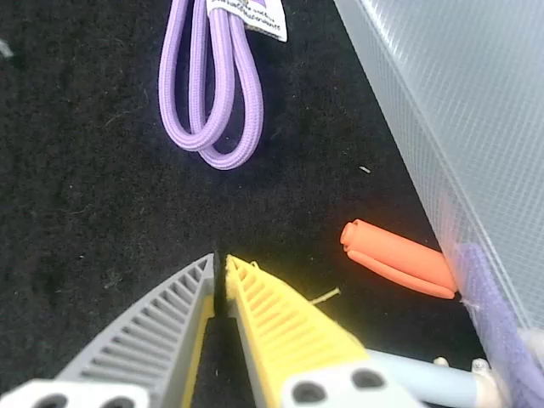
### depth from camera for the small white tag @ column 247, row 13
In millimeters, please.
About 134 mm.

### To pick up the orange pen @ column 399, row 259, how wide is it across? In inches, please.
About 0.6 in, judging by the image.

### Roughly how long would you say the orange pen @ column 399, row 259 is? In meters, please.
About 0.039 m, I think.

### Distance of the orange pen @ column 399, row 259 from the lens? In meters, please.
That's 0.127 m.

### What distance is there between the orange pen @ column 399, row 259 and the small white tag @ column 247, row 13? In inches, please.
Estimated: 3.9 in.

